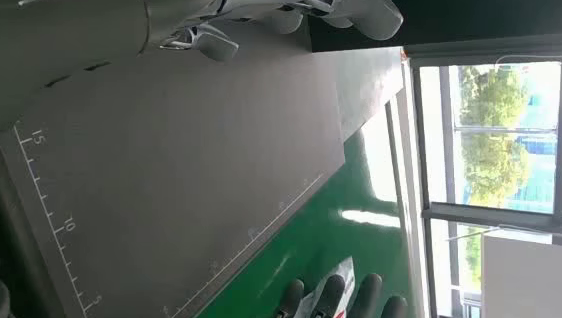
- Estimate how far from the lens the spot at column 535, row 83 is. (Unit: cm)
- 135.5 cm
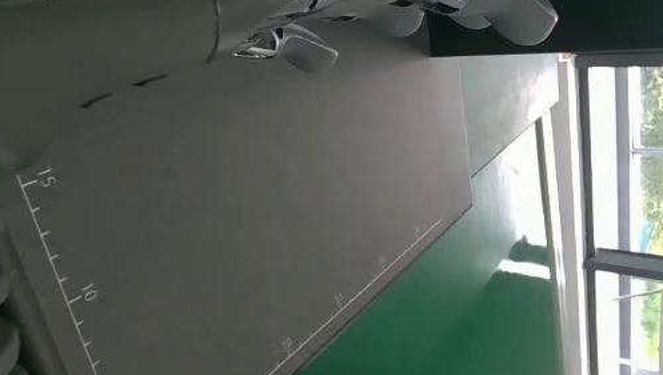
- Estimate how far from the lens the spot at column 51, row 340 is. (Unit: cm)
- 20.1 cm
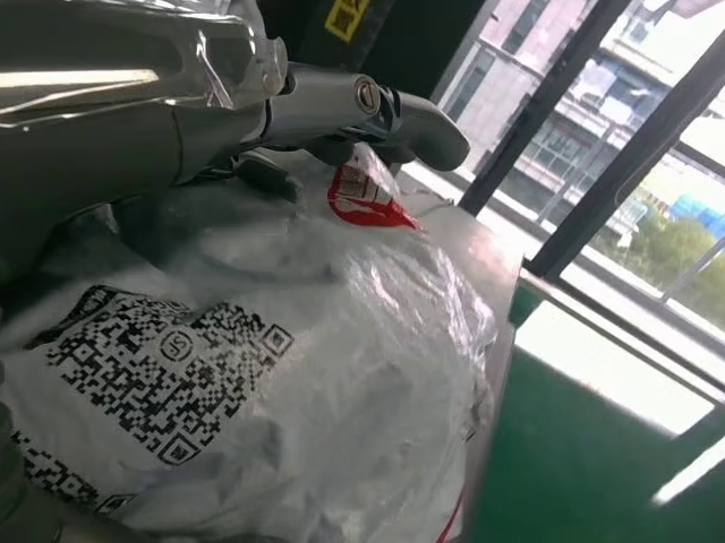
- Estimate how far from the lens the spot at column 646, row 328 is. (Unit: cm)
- 136.2 cm
